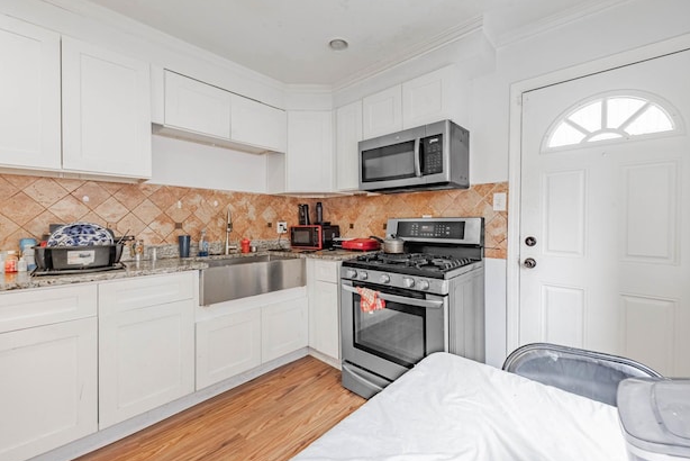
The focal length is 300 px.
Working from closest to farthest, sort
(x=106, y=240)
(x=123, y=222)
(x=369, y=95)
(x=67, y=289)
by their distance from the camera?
1. (x=67, y=289)
2. (x=106, y=240)
3. (x=123, y=222)
4. (x=369, y=95)

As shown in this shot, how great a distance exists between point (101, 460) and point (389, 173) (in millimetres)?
2378

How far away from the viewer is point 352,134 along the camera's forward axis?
2657mm

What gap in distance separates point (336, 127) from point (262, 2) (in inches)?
47.2

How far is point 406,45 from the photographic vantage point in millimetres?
2167

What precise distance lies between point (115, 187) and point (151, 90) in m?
0.70

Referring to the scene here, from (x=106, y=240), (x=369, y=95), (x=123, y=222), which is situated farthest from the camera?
(x=369, y=95)

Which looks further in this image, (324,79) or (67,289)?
(324,79)

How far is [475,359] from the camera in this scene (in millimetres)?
2059

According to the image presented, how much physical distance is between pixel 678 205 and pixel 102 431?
126 inches

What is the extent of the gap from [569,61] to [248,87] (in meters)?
2.27

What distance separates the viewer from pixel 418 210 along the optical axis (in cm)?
255

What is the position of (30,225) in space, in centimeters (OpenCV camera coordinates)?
(-185, -3, 175)

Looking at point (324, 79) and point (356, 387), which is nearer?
point (356, 387)

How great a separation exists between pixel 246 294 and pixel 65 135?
1.37m

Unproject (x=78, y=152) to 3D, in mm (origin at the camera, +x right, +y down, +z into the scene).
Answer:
(-1497, -439, 1676)

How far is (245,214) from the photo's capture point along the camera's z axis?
2.82 meters

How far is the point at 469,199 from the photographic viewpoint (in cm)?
228

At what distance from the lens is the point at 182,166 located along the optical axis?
7.96 ft

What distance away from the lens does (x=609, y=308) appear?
1.75 meters

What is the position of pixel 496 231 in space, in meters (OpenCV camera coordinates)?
(1.07, 0.00, 2.15)

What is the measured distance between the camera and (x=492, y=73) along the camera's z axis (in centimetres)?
216

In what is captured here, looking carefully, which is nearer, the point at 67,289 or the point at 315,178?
the point at 67,289
